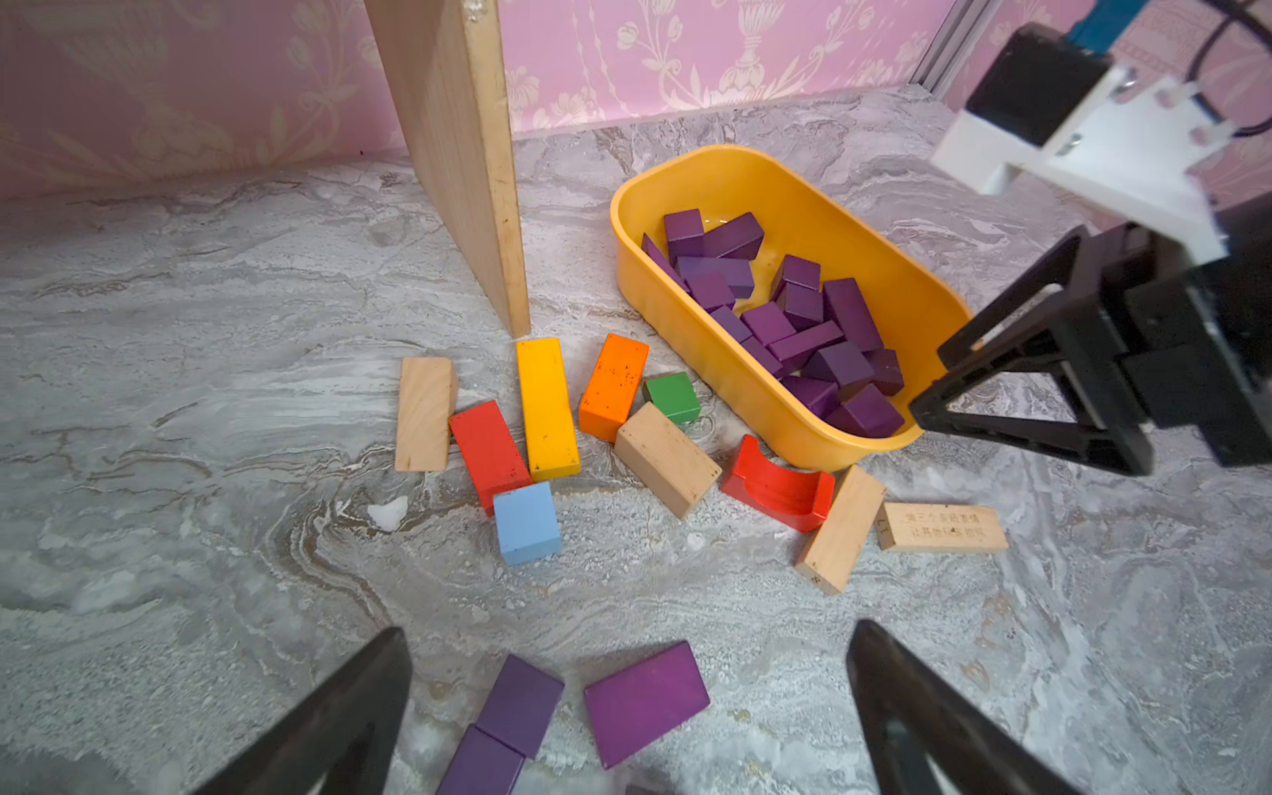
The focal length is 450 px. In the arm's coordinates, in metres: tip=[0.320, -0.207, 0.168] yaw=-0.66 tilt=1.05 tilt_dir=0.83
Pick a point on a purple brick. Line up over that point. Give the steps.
Purple brick: at (651, 697)
Where the gripper would land: (588, 677)
Gap right in the picture ≈ 0.029 m
Gap up in the picture ≈ -0.008 m
Picture right, in the arm's axes = (cos(yaw), sin(yaw)) = (cos(-0.66), sin(-0.66)) = (0.790, -0.613)
Picture up, in the arm's axes = (-sin(yaw), cos(yaw)) = (0.613, 0.790)
Move = gap right × picture right + gap up × picture up = 0.029 × (0.790, -0.613) + (-0.008) × (0.613, 0.790) = (0.018, -0.024) m
Target = tip + move = (0.320, -0.207) + (0.018, -0.024) = (0.338, -0.231) m
Distance to move = √(0.018² + (-0.024)²) = 0.030 m
Lined up already (within 0.02 m)? 0.030 ≥ 0.02, so no
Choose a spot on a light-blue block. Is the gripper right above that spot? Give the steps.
Light-blue block: at (527, 525)
Where the gripper would land: (588, 677)
Gap right in the picture ≈ -0.036 m
Gap up in the picture ≈ 0.062 m
Picture right, in the arm's axes = (cos(yaw), sin(yaw)) = (cos(-0.66), sin(-0.66)) = (0.790, -0.613)
Picture up, in the arm's axes = (-sin(yaw), cos(yaw)) = (0.613, 0.790)
Move = gap right × picture right + gap up × picture up = -0.036 × (0.790, -0.613) + 0.062 × (0.613, 0.790) = (0.010, 0.071) m
Target = tip + move = (0.320, -0.207) + (0.010, 0.071) = (0.330, -0.136) m
Distance to move = √(0.010² + 0.071²) = 0.072 m
Lined up (within 0.02 m)? 0.072 ≥ 0.02, so no
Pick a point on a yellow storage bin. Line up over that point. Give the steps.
Yellow storage bin: at (726, 180)
Where the gripper would land: (588, 677)
Gap right in the picture ≈ 0.095 m
Gap up in the picture ≈ 0.336 m
Picture right, in the arm's axes = (cos(yaw), sin(yaw)) = (cos(-0.66), sin(-0.66)) = (0.790, -0.613)
Picture up, in the arm's axes = (-sin(yaw), cos(yaw)) = (0.613, 0.790)
Move = gap right × picture right + gap up × picture up = 0.095 × (0.790, -0.613) + 0.336 × (0.613, 0.790) = (0.281, 0.207) m
Target = tip + move = (0.320, -0.207) + (0.281, 0.207) = (0.601, 0.000) m
Distance to move = √(0.281² + 0.207²) = 0.349 m
Lined up already (within 0.02 m)? 0.349 ≥ 0.02, so no
